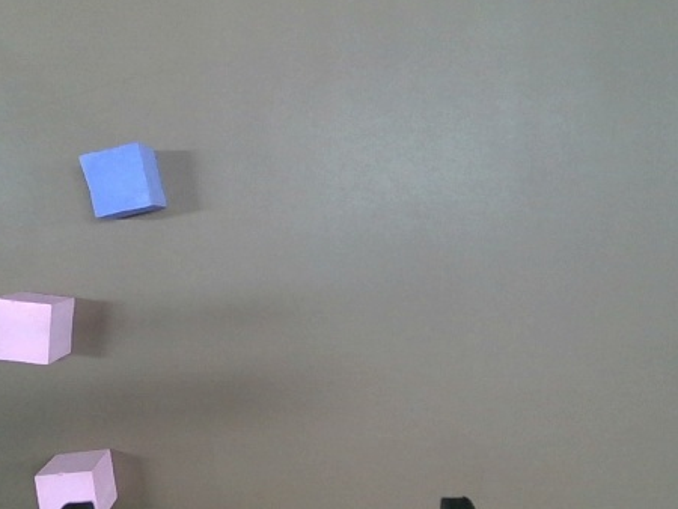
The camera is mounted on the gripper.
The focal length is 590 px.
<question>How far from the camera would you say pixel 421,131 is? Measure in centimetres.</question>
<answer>Pixel 421,131 sits about 62.3 cm away.</answer>
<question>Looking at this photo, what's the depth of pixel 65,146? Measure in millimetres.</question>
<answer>Roughly 611 mm.</answer>
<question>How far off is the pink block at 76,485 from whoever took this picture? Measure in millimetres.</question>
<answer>569 mm.</answer>
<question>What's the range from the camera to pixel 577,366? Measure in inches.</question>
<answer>It's roughly 25.4 in from the lens.</answer>
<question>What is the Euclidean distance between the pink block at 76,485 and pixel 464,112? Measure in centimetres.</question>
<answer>It's about 55.8 cm.</answer>
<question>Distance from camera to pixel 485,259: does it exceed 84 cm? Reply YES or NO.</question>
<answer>NO</answer>
